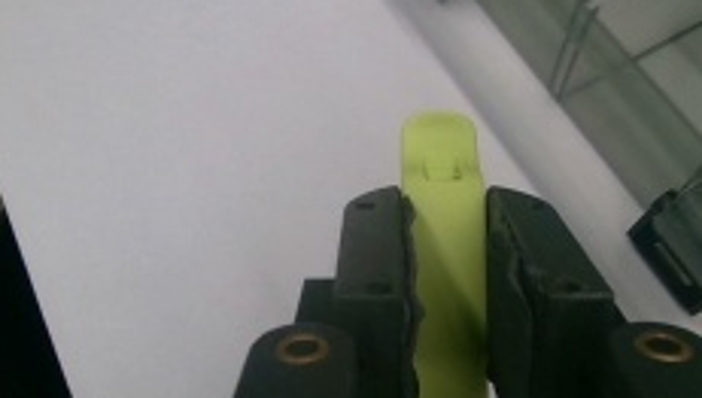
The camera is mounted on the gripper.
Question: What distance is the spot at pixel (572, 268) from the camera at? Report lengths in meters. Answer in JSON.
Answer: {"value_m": 0.072}

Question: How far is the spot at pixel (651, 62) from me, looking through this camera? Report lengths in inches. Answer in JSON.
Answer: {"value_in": 7.7}

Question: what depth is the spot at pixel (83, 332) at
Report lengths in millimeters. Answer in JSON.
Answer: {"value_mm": 174}

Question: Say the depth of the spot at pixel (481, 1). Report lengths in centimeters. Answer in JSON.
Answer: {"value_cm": 20.2}

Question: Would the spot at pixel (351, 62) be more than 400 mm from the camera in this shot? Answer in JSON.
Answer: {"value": false}

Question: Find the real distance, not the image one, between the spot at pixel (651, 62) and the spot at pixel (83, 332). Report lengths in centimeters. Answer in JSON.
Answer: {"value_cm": 17.8}

